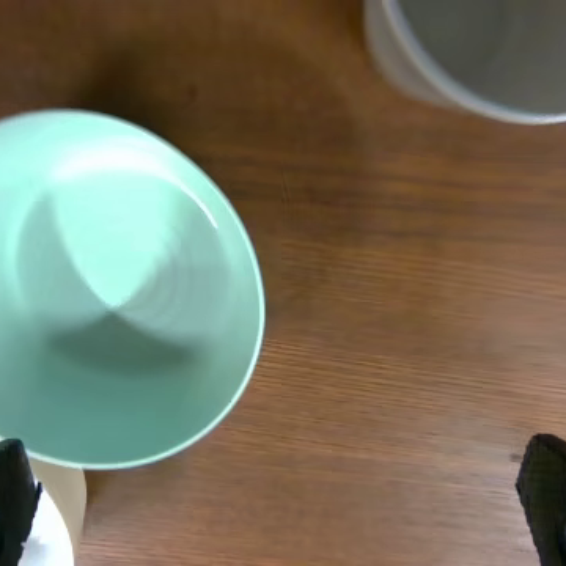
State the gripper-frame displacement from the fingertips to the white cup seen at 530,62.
8.2 centimeters to the right; 6.4 centimeters up; 11.2 centimeters forward
